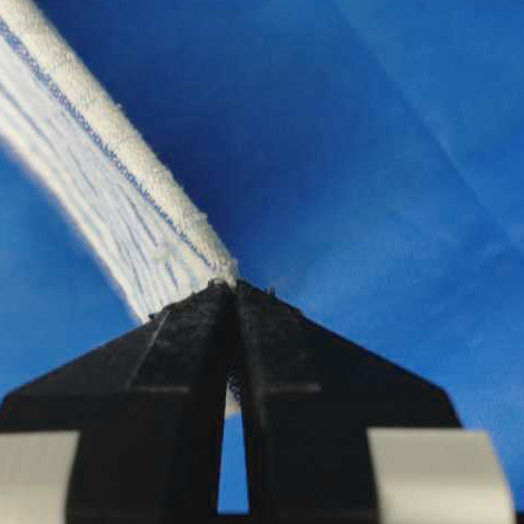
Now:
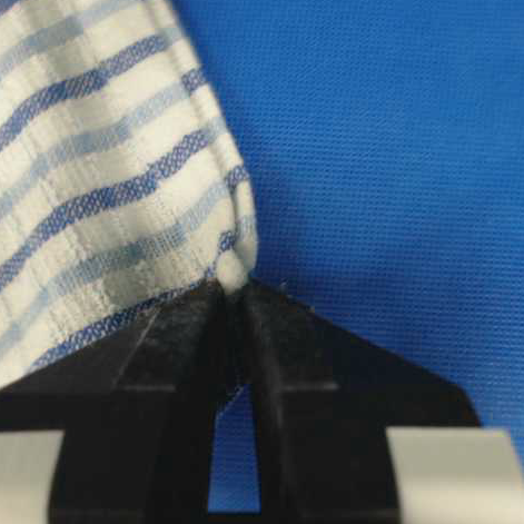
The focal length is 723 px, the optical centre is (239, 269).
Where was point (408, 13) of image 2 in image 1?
out of view
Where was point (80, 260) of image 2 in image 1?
out of view
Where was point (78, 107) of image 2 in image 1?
out of view
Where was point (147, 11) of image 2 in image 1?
out of view
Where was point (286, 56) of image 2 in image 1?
out of view
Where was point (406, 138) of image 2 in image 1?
out of view
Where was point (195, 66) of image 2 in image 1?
out of view
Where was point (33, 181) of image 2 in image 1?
out of view
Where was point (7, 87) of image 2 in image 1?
out of view
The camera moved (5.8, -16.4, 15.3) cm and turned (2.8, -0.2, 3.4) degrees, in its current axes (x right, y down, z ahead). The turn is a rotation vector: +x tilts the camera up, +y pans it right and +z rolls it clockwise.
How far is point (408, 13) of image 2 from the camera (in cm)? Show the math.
Same point in image 1: out of view, so can't triangulate
Estimated depth ≈ 18.4 cm
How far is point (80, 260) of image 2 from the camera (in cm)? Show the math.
Same point in image 1: out of view, so can't triangulate
Estimated depth ≈ 17.0 cm
